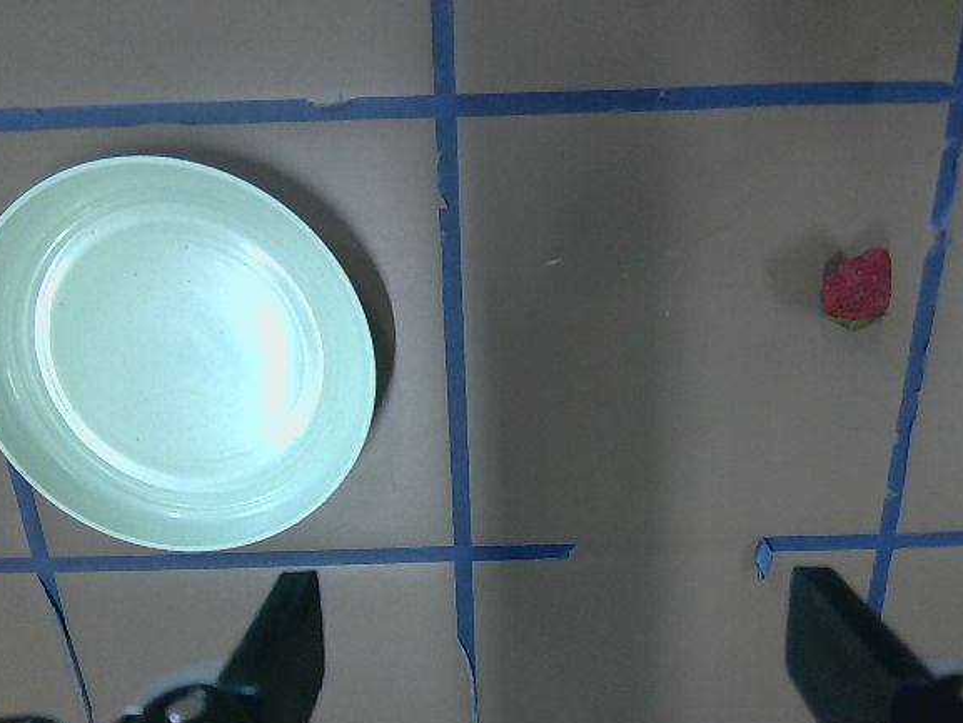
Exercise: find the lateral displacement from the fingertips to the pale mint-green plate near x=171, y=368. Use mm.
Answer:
182 left
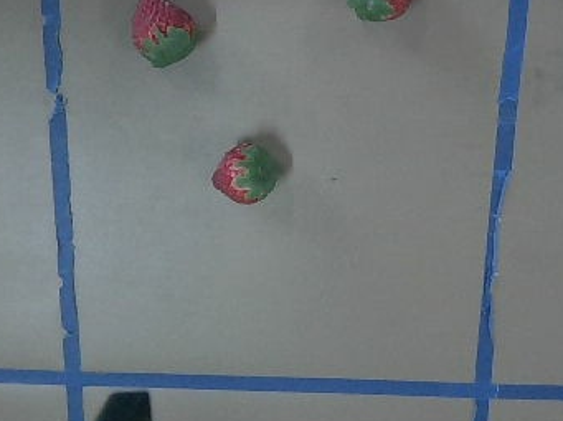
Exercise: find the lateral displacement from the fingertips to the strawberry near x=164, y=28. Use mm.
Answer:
91 left
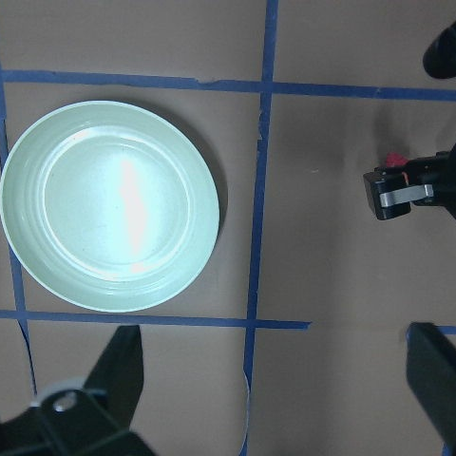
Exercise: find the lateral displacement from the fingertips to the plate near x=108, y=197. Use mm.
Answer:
143 left
